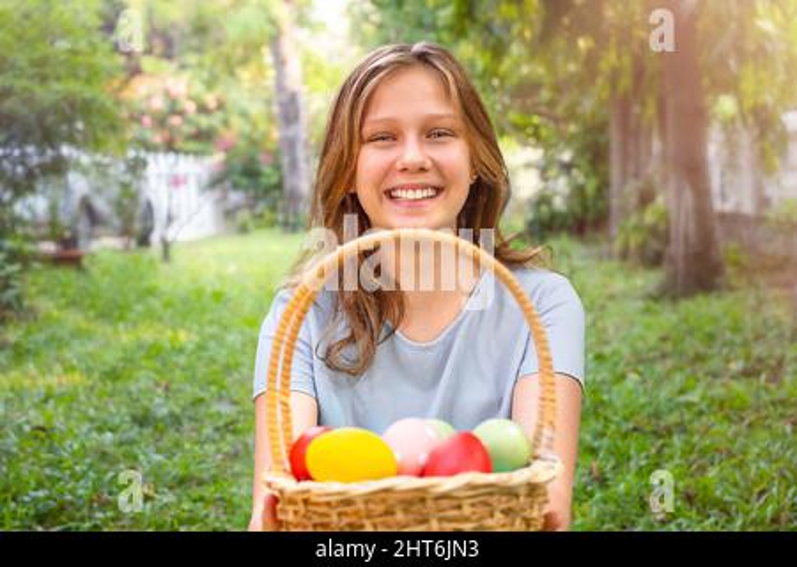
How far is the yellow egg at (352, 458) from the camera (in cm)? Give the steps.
Edge pixels: (305, 459), (397, 459)
True size ≈ 9.1 cm
Size in the image = 397 - 305 = 92 px
Focal length ≈ 1110 px
Distance = focal length × true size / size in the image = 1110 × 9.1 / 92 = 109.8 cm
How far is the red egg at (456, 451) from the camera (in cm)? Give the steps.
Edge pixels: (421, 470), (491, 463)
True size ≈ 6.9 cm
Size in the image = √((491 - 421)² + (470 - 463)²) = 70 px
Distance = focal length × true size / size in the image = 1110 × 6.9 / 70 = 109.4 cm
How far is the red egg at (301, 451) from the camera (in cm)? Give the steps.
Edge pixels: (319, 426), (299, 481)
True size ≈ 6.0 cm
Size in the image = √((319 - 299)² + (481 - 426)²) = 59 px
Distance = focal length × true size / size in the image = 1110 × 6.0 / 59 = 112.9 cm
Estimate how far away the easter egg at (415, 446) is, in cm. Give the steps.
Edge pixels: (393, 423), (418, 474)
True size ≈ 5.8 cm
Size in the image = √((418 - 393)² + (474 - 423)²) = 57 px
Distance = focal length × true size / size in the image = 1110 × 5.8 / 57 = 112.9 cm
